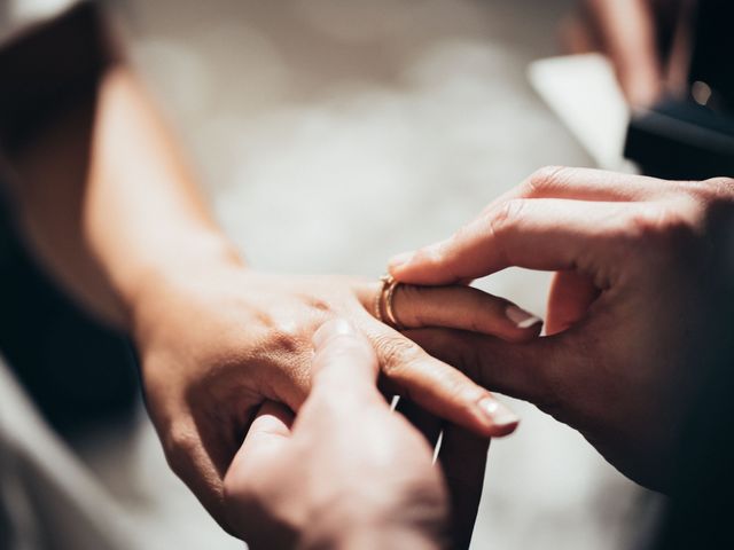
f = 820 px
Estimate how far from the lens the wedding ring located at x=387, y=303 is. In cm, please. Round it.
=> 29 centimetres
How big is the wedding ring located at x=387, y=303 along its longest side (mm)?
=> 19 millimetres
